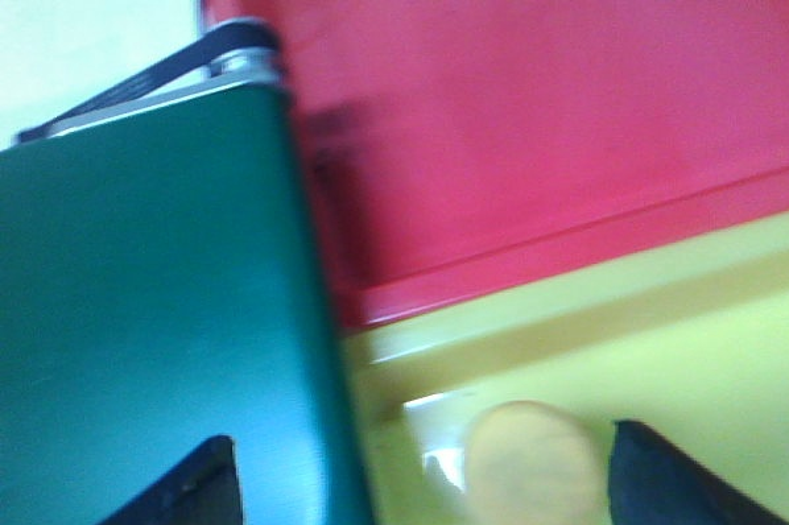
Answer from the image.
| Wrist camera up/down from the gripper's centerline toward the red tray seen at 496,144 | up |
| fingertip advance needed to reach the yellow tray seen at 707,337 (mm) | 129 |
| measured depth of the red tray seen at 496,144 (mm) | 279 |
